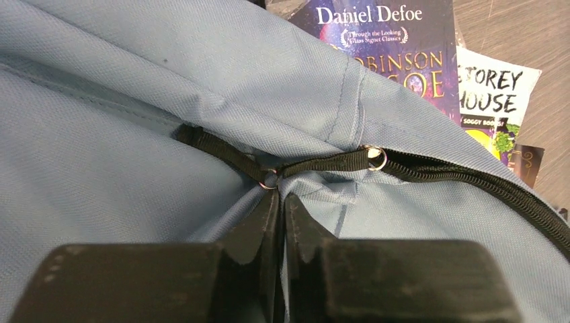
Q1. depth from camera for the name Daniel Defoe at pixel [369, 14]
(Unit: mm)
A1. 203mm.

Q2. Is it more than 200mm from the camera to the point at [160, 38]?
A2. No.

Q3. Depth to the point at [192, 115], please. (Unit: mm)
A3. 129mm.

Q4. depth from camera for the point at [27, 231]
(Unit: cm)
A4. 11.4cm.

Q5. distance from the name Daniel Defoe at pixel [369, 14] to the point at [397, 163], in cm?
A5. 11.7cm.

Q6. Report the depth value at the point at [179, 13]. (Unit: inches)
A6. 4.9in.

